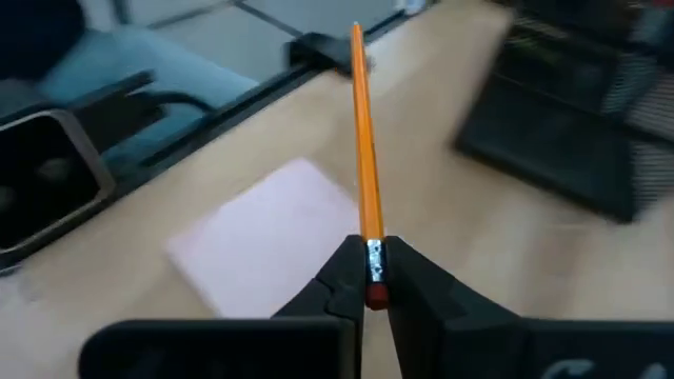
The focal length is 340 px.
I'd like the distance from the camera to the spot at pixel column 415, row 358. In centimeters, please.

7.0

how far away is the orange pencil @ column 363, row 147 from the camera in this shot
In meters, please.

0.130

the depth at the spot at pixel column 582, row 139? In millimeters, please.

205

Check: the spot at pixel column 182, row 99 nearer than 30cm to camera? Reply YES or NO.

YES.

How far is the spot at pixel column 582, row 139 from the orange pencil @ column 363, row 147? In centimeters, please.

15.8

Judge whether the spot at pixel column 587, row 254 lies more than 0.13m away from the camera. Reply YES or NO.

YES.

